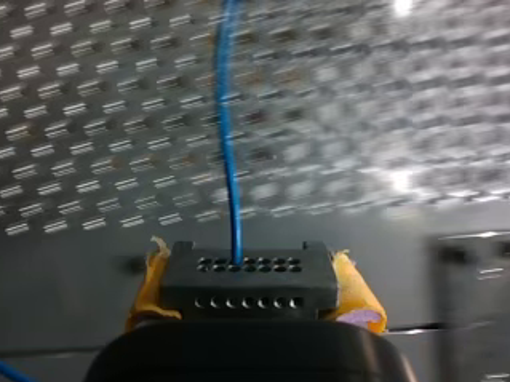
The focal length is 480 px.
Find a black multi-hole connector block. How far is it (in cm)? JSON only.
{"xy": [280, 286], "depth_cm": 11.1}
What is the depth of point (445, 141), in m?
0.253
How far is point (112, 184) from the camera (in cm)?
25.1
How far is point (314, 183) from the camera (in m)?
0.253
